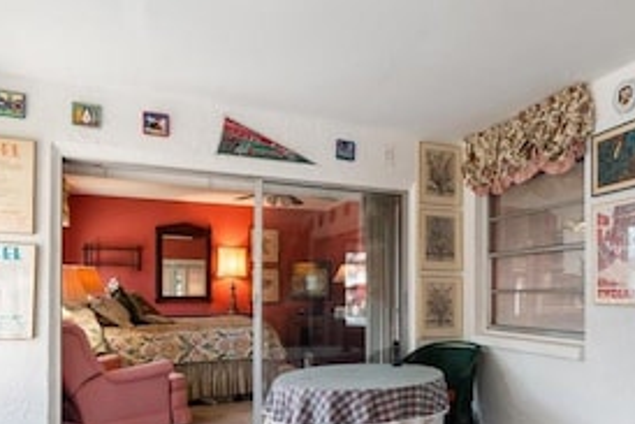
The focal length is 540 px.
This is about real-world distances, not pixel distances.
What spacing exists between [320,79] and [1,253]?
7.15 ft

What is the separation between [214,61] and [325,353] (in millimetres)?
2405

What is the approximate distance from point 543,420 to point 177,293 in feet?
18.3

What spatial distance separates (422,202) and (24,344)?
289 cm

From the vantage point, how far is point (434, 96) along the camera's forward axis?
3778 millimetres

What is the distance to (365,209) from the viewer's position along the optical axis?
4733mm

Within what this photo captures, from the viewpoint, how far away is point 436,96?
149 inches

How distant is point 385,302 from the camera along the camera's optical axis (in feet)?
15.2

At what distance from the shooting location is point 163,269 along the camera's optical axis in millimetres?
7897

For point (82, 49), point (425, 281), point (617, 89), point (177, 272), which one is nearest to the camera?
point (617, 89)

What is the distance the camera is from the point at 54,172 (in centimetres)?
408

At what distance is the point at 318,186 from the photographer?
4580 mm

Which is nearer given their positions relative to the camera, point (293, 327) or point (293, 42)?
point (293, 42)

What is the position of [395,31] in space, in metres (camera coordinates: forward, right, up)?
(2.96, 0.45, 0.91)

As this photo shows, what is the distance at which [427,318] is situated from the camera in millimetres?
4464

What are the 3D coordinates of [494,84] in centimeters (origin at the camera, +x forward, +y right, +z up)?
(351, 118, 82)

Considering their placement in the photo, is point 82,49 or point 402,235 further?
point 402,235

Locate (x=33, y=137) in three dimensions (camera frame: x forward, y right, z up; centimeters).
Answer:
(408, -162, 39)

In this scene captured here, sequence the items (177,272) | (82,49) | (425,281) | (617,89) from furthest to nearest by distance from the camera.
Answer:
(177,272) → (425,281) → (82,49) → (617,89)

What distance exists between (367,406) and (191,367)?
3.22 metres

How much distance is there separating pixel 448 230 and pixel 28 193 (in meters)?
2.89

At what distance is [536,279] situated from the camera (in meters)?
3.97

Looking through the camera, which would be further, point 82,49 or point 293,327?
point 293,327
